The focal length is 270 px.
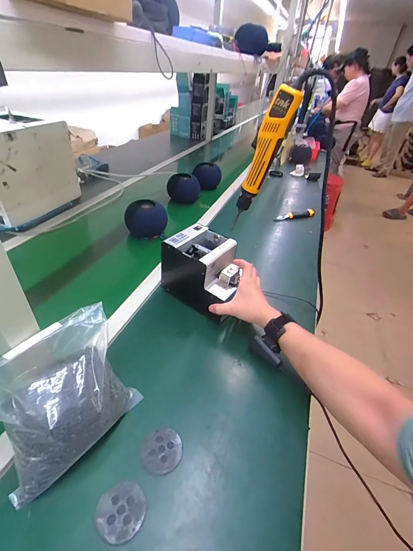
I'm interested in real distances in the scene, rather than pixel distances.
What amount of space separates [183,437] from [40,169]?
85.7cm

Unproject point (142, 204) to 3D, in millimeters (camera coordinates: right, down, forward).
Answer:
(-206, -227, 866)

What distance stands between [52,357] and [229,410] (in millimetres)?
296

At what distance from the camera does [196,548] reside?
330 millimetres

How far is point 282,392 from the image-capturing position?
0.487 m

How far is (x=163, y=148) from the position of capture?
2.105m

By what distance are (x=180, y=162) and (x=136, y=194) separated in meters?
1.111

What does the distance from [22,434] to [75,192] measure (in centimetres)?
88.2

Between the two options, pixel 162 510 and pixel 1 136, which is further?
pixel 1 136

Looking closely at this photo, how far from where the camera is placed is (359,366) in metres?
0.409

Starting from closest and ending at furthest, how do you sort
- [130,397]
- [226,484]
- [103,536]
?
[103,536]
[226,484]
[130,397]

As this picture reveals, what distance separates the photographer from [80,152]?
8.038 ft

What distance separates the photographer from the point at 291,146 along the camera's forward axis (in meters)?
1.516

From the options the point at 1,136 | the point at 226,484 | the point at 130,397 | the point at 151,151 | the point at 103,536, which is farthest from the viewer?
the point at 151,151

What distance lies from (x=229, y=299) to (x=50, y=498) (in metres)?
0.411

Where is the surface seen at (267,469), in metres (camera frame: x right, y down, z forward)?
(0.091, 0.290, 0.406)

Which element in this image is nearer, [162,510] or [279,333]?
[162,510]

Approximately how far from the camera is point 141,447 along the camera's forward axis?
412 mm

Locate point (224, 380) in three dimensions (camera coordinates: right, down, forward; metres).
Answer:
(0.034, 0.196, 0.505)

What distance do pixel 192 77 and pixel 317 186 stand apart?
108.4 cm

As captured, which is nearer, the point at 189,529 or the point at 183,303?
the point at 189,529

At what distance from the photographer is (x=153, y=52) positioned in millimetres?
472

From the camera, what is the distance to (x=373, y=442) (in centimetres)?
35.5
